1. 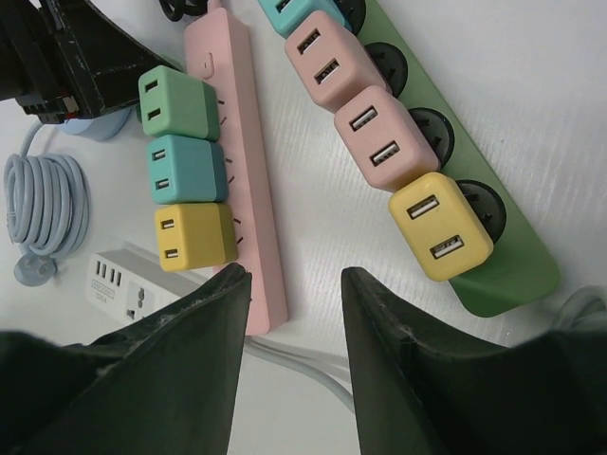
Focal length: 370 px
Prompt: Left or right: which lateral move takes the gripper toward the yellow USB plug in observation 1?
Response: right

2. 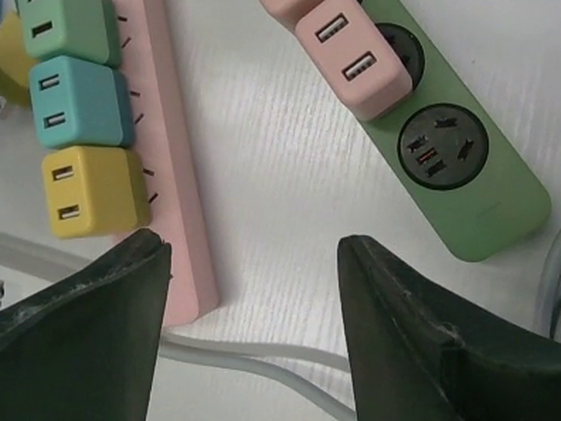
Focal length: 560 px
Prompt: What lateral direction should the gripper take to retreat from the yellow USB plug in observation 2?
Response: right

